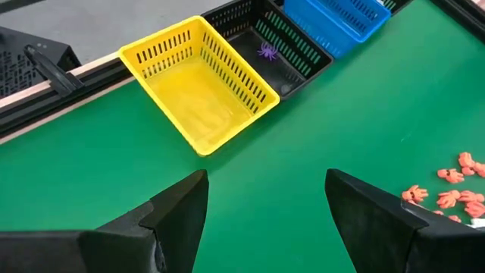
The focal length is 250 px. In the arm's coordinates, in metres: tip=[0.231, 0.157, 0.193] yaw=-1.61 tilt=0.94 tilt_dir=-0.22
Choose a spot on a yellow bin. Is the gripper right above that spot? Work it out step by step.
Yellow bin: at (208, 89)
Going straight down, the gripper lands at: (214, 246)
Offset right in the picture ≈ -0.025 m
Offset up in the picture ≈ 0.184 m
Picture right, in the arm's axes = (cos(yaw), sin(yaw)) = (cos(-1.61), sin(-1.61)) = (-0.039, -0.999)
Picture up, in the arm's axes = (-sin(yaw), cos(yaw)) = (0.999, -0.039)
Move = offset right * picture right + offset up * picture up = -0.025 * (-0.039, -0.999) + 0.184 * (0.999, -0.039) = (0.185, 0.018) m
New position = tip + move = (0.231, 0.157) + (0.185, 0.018) = (0.416, 0.175) m
Distance to move = sqrt(0.185^2 + 0.018^2) = 0.186 m
Lined up (within 0.02 m)? 0.186 >= 0.02, so no
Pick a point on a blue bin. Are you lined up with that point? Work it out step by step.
Blue bin: at (364, 15)
Going straight down, the gripper lands at: (214, 246)
Offset right in the picture ≈ 0.225 m
Offset up in the picture ≈ 0.366 m
Picture right, in the arm's axes = (cos(yaw), sin(yaw)) = (cos(-1.61), sin(-1.61)) = (-0.039, -0.999)
Picture up, in the arm's axes = (-sin(yaw), cos(yaw)) = (0.999, -0.039)
Move = offset right * picture right + offset up * picture up = 0.225 * (-0.039, -0.999) + 0.366 * (0.999, -0.039) = (0.357, -0.239) m
New position = tip + move = (0.231, 0.157) + (0.357, -0.239) = (0.588, -0.082) m
Distance to move = sqrt(0.357^2 + (-0.239)^2) = 0.430 m
Lined up (within 0.02 m)? 0.430 >= 0.02, so no
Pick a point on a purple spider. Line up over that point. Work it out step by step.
Purple spider: at (268, 51)
Going straight down, the gripper lands at: (214, 246)
Offset right in the picture ≈ 0.059 m
Offset up in the picture ≈ 0.268 m
Picture right, in the arm's axes = (cos(yaw), sin(yaw)) = (cos(-1.61), sin(-1.61)) = (-0.039, -0.999)
Picture up, in the arm's axes = (-sin(yaw), cos(yaw)) = (0.999, -0.039)
Move = offset right * picture right + offset up * picture up = 0.059 * (-0.039, -0.999) + 0.268 * (0.999, -0.039) = (0.265, -0.069) m
New position = tip + move = (0.231, 0.157) + (0.265, -0.069) = (0.496, 0.088) m
Distance to move = sqrt(0.265^2 + (-0.069)^2) = 0.274 m
Lined up before moving (within 0.02 m)? 0.274 >= 0.02, so no
